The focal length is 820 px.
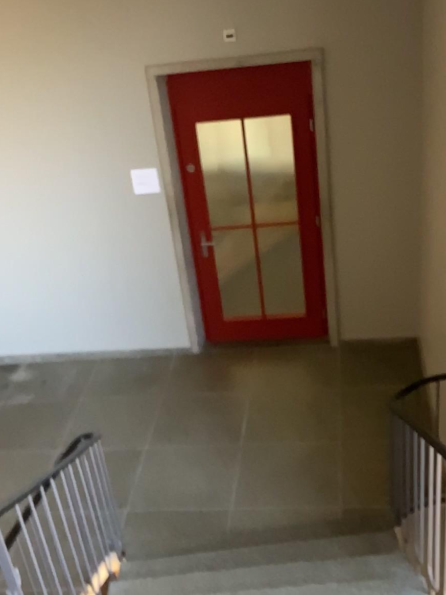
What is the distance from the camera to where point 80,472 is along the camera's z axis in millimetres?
4214

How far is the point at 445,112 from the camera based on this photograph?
4694mm

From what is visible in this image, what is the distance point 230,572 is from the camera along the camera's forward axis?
4252 millimetres

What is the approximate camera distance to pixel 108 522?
4.35 meters

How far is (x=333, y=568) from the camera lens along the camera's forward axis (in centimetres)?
414
